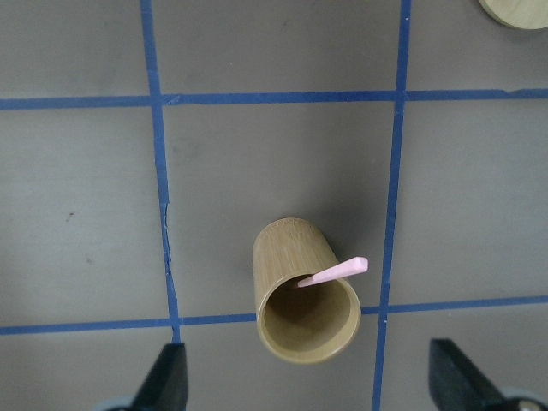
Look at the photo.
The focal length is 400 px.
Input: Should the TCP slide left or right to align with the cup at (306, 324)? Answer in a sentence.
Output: Relative to the end effector, the cup at (306, 324) falls on the right.
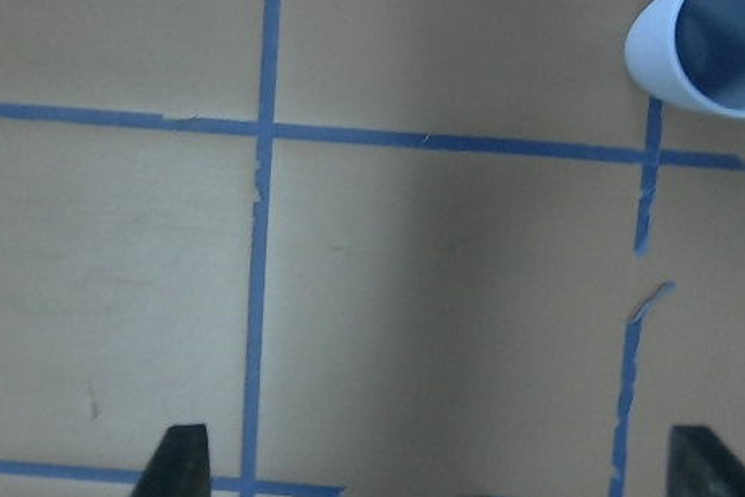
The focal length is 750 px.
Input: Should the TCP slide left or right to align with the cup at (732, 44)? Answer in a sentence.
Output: Relative to the end effector, the cup at (732, 44) falls on the right.
